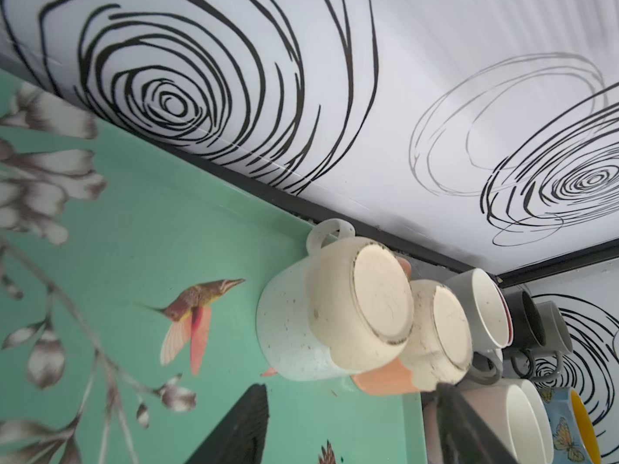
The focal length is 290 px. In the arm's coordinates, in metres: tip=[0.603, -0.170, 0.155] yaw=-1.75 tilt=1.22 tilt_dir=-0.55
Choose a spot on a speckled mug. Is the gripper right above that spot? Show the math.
Speckled mug: pixel (294, 325)
Going straight down, the gripper lands at: (190, 415)
Error right in the picture ≈ 0.034 m
Error up in the picture ≈ 0.047 m
Picture right, in the arm's axes = (cos(yaw), sin(yaw)) = (cos(-1.75), sin(-1.75)) = (-0.178, -0.984)
Picture up, in the arm's axes = (-sin(yaw), cos(yaw)) = (0.984, -0.178)
Move = error right × picture right + error up × picture up = 0.034 × (-0.178, -0.984) + 0.047 × (0.984, -0.178) = (0.040, -0.042) m
Target = tip + move = (0.603, -0.170) + (0.040, -0.042) = (0.643, -0.212) m
Length of the move = √(0.040² + (-0.042)²) = 0.058 m
Lined up (within 0.02 m)? 0.058 ≥ 0.02, so no
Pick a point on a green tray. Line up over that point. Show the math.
Green tray: pixel (140, 234)
Going straight down, the gripper lands at: (190, 415)
Error right in the picture ≈ -0.060 m
Error up in the picture ≈ 0.092 m
Picture right, in the arm's axes = (cos(yaw), sin(yaw)) = (cos(-1.75), sin(-1.75)) = (-0.178, -0.984)
Picture up, in the arm's axes = (-sin(yaw), cos(yaw)) = (0.984, -0.178)
Move = error right × picture right + error up × picture up = -0.060 × (-0.178, -0.984) + 0.092 × (0.984, -0.178) = (0.101, 0.043) m
Target = tip + move = (0.603, -0.170) + (0.101, 0.043) = (0.704, -0.127) m
Length of the move = √(0.101² + 0.043²) = 0.110 m
Lined up to begin with (within 0.02 m)? 0.110 ≥ 0.02, so no
